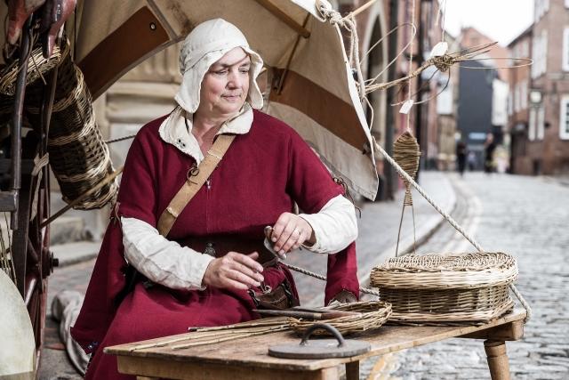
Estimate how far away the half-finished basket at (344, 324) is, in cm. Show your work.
Edges: (291, 328), (392, 311)
Physical size across the line of sight ≈ 28.8 cm
Apparent size = sqrt((392 - 291)^2 + (328 - 311)^2) = 102 px
Focal length ≈ 1100 px
Distance = focal length * physical size / apparent size = 1100 * 28.8 / 102 = 310.6 cm
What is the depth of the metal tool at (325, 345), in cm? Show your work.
Edges: (269, 347), (370, 347)
Physical size across the line of sight ≈ 26.0 cm
Apparent size = 370 - 269 = 101 px
Distance = focal length * physical size / apparent size = 1100 * 26.0 / 101 = 283.2 cm
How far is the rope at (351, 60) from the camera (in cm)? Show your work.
Edges: (318, 0), (365, 98)
Physical size across the line of sight ≈ 37.9 cm
Apparent size = sqrt((365 - 318)^2 + (98 - 0)^2) = 109 px
Distance = focal length * physical size / apparent size = 1100 * 37.9 / 109 = 382.5 cm
